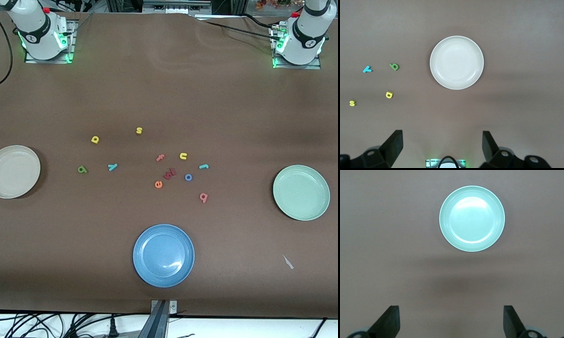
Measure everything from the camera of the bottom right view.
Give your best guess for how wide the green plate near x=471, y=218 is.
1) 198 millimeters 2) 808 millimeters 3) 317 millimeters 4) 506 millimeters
1) 198 millimeters
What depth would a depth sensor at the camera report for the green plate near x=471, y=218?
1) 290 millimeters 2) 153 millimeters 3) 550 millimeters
3) 550 millimeters
